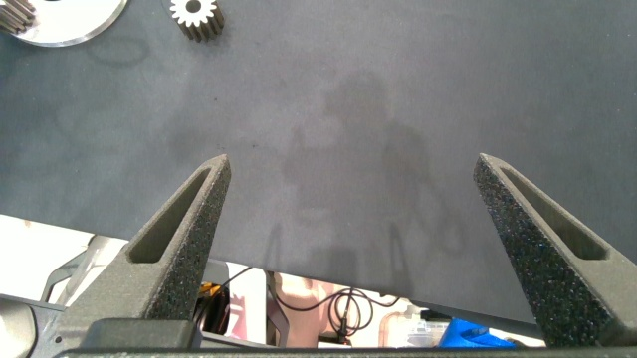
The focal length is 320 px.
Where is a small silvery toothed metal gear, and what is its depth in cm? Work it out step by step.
Pixel: (200, 24)
Edges: (175, 20), (223, 20)
Size in the image = 223 - 175 = 48 px
True size ≈ 4.2 cm
Depth = focal length * true size / size in the image = 320 * 4.2 / 48 = 28.0 cm
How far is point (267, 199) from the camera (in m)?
0.288
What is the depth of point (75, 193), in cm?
28.8
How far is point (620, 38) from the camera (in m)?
0.319
